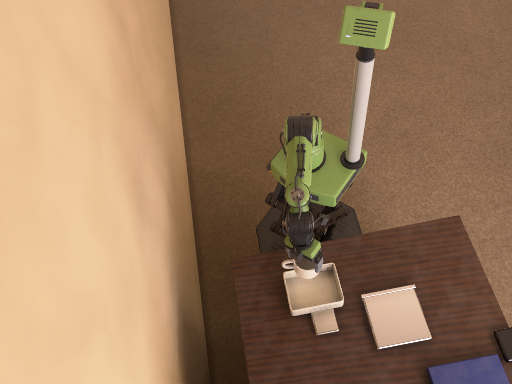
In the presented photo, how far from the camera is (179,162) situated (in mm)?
2754

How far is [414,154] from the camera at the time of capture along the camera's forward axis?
2.903 m

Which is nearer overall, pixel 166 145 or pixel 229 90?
pixel 166 145

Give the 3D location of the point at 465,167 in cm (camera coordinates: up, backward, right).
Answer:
(14.4, -282.2, 123.0)

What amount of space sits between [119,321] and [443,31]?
3123 millimetres

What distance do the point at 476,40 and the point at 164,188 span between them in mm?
2492

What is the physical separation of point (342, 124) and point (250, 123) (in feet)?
1.951

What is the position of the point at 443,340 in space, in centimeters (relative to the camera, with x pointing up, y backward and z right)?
(-47.5, -153.6, 59.9)

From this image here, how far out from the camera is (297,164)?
4.195 ft

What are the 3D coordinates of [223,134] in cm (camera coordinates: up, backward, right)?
(37.4, -312.9, -21.2)

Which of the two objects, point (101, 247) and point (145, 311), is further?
point (145, 311)

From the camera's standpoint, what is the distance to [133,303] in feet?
4.438

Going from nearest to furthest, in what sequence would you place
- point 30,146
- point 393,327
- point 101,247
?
point 30,146 → point 101,247 → point 393,327

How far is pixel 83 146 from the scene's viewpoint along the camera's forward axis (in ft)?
3.916

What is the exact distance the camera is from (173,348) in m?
1.725

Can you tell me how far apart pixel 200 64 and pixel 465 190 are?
1.982 m

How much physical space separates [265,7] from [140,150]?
2.353 metres

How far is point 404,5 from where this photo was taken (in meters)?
3.581

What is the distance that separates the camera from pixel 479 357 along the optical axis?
1473 mm

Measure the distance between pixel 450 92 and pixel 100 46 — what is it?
2372 millimetres

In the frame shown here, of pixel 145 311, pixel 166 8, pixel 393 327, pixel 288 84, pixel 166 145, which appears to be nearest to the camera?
pixel 145 311

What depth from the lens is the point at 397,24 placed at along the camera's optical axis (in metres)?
3.486

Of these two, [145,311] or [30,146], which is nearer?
[30,146]
